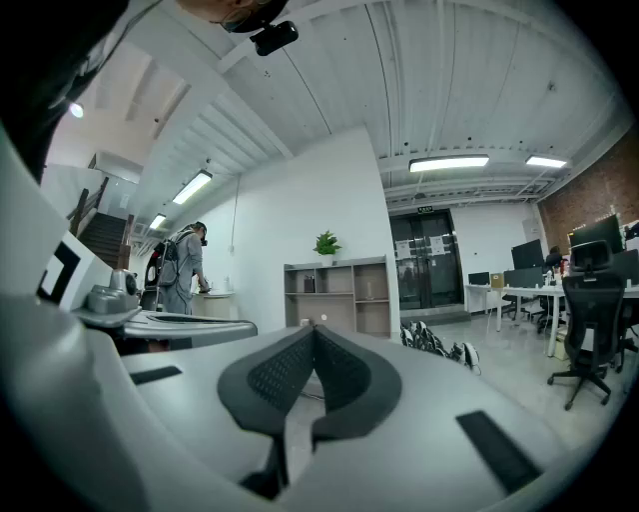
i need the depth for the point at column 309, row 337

0.3ft

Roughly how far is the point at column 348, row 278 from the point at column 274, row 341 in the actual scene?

4.0ft

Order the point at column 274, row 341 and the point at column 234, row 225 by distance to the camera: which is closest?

The point at column 274, row 341

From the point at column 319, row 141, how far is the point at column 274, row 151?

2.2ft

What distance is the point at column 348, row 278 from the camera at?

4.1ft

